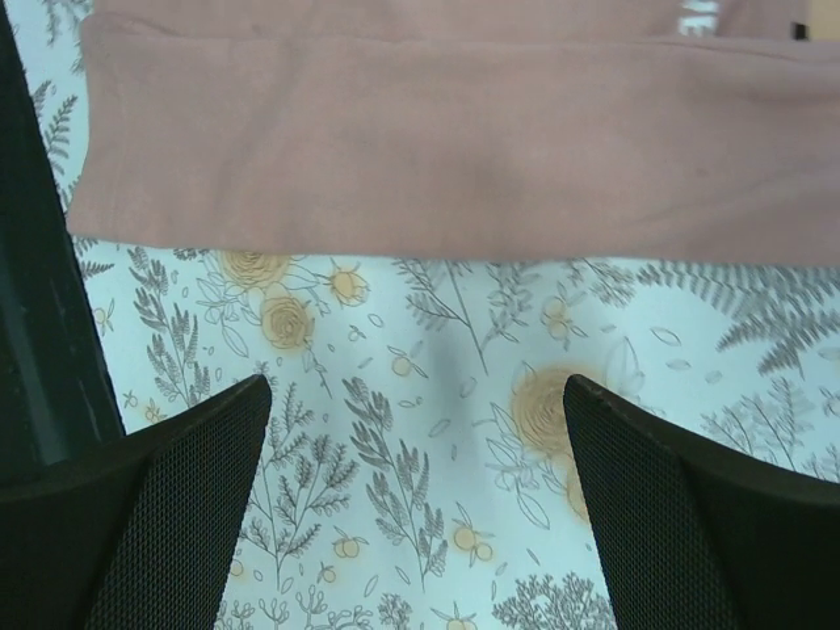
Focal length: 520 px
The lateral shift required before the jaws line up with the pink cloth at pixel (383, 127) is 0.017m to the left.
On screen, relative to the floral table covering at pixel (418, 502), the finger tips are higher.
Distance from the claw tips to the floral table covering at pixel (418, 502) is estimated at 0.126m.
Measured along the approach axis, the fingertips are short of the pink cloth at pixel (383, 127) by 0.147m.
